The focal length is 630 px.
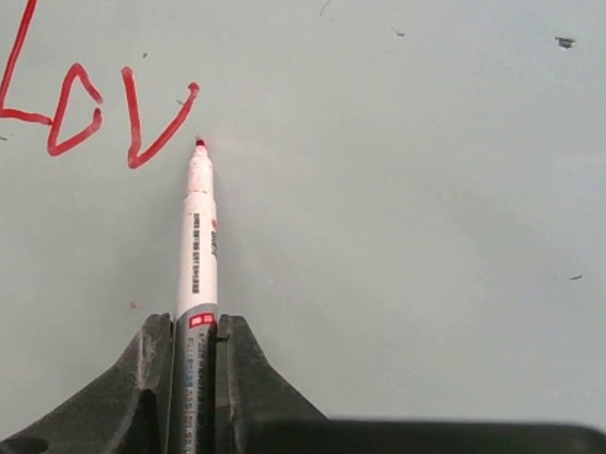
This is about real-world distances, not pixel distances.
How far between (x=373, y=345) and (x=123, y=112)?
116mm

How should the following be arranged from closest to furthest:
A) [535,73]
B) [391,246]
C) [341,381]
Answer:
[535,73], [391,246], [341,381]

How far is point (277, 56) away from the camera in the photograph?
19.2cm

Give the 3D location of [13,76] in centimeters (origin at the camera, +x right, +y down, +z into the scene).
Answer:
(-10.0, -5.2, 21.0)

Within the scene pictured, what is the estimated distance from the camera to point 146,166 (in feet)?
0.695

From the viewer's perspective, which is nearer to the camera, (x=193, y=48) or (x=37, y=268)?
(x=193, y=48)

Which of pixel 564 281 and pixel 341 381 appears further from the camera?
pixel 341 381

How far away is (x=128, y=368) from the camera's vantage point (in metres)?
0.103

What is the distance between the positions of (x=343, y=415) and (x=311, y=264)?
0.198ft

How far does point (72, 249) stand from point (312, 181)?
0.095 meters

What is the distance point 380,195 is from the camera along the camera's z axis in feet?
0.658

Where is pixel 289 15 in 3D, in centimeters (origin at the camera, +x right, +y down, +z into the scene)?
(-0.5, -6.2, 18.8)

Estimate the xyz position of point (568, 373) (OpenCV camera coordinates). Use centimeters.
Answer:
(8.4, 4.7, 20.9)

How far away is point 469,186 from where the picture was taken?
0.638 feet

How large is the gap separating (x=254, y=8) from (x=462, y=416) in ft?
0.495

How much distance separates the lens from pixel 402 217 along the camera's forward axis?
0.201 m

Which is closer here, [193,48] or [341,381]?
[193,48]

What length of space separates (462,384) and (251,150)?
0.106m

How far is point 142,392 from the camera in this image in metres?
0.092

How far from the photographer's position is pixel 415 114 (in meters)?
0.191

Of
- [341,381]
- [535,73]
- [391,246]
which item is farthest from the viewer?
[341,381]

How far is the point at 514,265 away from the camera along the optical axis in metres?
0.200

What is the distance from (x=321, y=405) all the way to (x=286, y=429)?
20.4cm
